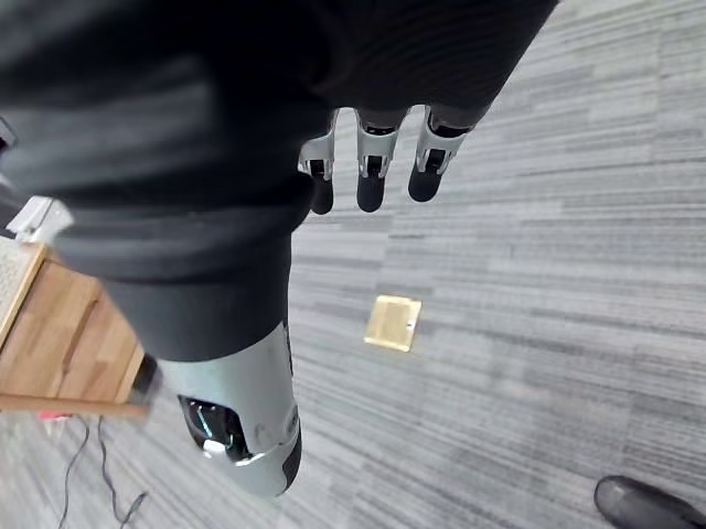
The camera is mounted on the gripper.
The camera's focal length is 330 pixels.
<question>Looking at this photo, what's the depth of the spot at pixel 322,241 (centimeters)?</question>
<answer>98.6 cm</answer>
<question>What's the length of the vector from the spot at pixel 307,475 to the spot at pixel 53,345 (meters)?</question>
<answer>0.775 m</answer>
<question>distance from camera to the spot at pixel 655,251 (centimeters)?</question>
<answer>54.8 cm</answer>
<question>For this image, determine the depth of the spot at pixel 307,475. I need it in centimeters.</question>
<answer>72.3 cm</answer>
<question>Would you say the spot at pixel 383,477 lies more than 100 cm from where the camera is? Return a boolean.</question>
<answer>false</answer>
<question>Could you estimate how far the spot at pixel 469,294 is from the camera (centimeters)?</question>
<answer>67.6 cm</answer>
